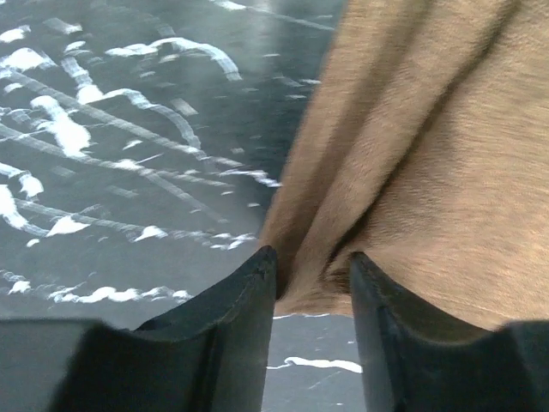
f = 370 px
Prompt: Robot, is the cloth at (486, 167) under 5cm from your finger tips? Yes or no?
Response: No.

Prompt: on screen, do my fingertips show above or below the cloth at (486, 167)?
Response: Below.

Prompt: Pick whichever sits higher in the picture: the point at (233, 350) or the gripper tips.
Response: The gripper tips.

